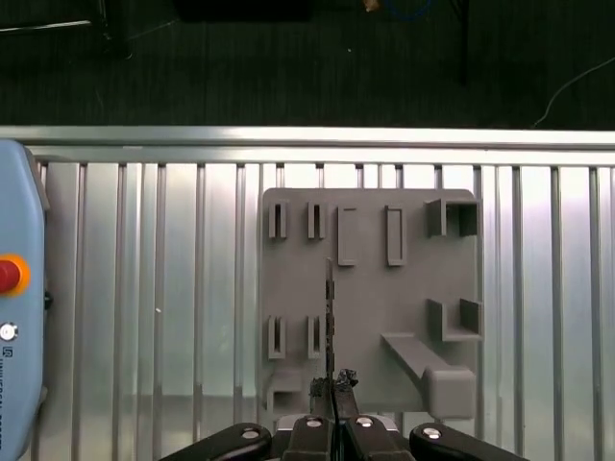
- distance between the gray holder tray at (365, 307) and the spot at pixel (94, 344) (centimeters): 26.9
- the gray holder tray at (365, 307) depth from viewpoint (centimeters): 37.0
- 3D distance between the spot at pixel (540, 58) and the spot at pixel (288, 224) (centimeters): 130.8
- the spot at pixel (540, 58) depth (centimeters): 124.1
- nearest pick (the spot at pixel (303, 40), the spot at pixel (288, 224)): spot at pixel (288, 224)
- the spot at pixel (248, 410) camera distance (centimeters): 37.2
